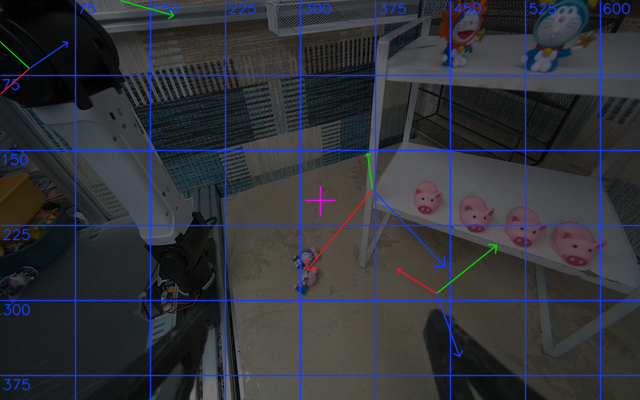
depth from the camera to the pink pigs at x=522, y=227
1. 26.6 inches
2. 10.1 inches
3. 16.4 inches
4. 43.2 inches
2
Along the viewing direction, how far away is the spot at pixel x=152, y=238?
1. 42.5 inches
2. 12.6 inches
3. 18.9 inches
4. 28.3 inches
2
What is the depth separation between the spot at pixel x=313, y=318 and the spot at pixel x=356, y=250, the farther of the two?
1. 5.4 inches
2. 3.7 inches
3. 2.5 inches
2
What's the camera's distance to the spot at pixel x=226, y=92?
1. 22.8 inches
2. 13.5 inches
1
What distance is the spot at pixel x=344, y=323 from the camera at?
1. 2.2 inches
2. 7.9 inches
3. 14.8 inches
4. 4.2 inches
3
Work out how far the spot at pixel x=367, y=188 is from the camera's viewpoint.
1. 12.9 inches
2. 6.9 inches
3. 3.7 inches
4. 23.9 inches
1
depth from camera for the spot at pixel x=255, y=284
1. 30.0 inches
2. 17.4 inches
2
